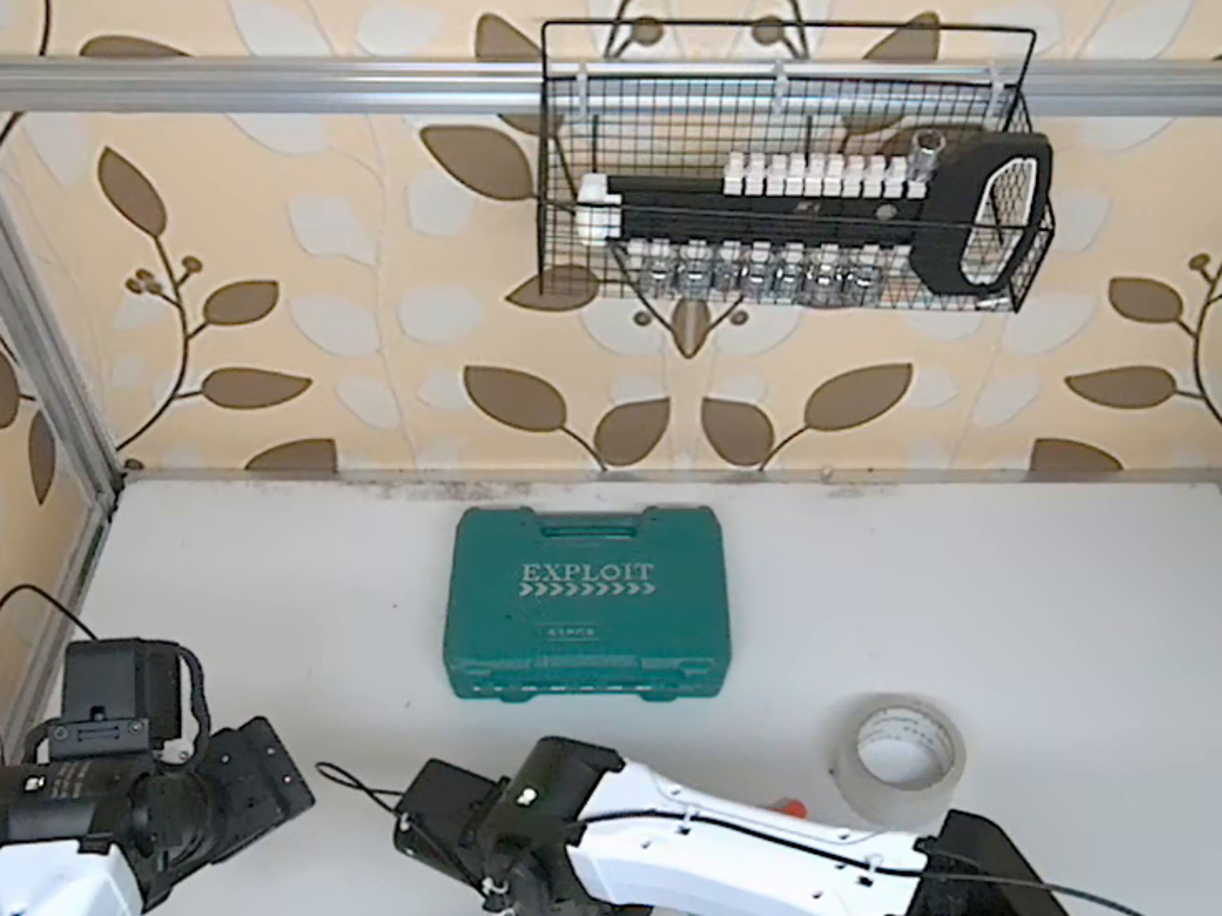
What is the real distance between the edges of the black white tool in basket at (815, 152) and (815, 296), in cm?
10.5
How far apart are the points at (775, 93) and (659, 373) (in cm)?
30.9
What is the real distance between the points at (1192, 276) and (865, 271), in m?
0.386
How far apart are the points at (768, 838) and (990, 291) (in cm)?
50.6
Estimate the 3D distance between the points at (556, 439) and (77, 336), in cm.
45.8
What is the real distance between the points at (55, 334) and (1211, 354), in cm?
107.5
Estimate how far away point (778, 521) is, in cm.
119.0
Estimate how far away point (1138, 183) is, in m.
1.001
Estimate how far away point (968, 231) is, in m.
0.860
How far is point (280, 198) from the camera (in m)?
1.028
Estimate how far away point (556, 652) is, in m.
1.033
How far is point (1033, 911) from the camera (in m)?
0.572
